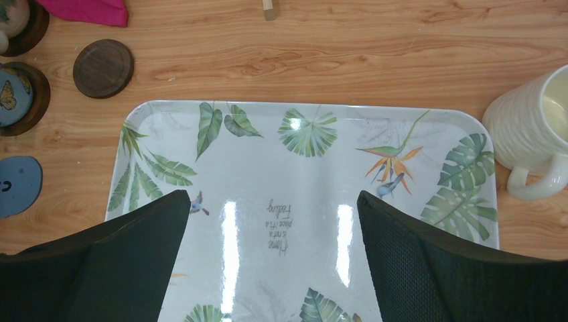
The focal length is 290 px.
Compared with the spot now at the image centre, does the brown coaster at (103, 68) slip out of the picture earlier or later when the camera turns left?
later

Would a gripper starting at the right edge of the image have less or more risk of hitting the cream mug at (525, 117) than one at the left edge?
more

